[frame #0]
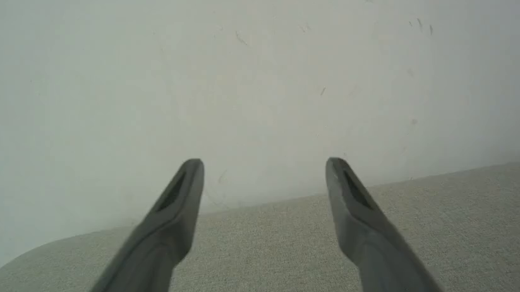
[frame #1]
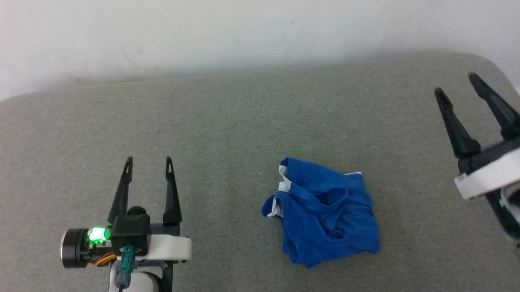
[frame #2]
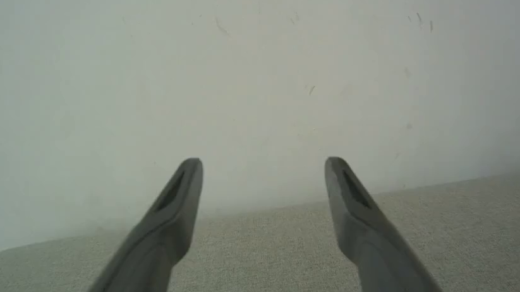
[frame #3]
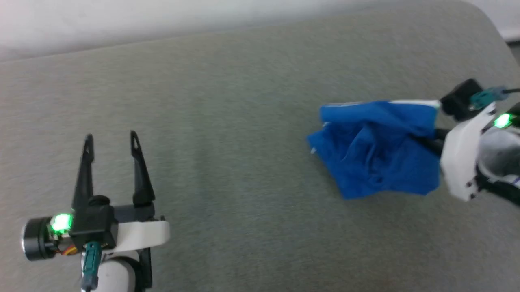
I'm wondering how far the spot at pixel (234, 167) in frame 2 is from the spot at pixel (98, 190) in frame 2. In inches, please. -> 9.1 inches.
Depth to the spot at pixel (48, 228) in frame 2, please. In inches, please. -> 22.3 inches.
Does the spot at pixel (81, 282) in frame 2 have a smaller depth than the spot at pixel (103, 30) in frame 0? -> Yes.
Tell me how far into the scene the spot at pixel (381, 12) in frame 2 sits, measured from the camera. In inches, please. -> 16.1 inches.
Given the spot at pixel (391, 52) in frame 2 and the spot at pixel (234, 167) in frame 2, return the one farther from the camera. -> The spot at pixel (234, 167) in frame 2.
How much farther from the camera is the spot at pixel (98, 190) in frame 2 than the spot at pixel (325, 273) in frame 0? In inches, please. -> 9.2 inches.
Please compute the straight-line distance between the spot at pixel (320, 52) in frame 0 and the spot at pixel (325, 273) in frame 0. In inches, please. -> 12.8 inches.
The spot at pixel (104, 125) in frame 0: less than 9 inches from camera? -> No.
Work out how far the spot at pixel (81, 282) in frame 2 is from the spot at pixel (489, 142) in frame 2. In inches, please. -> 24.7 inches.
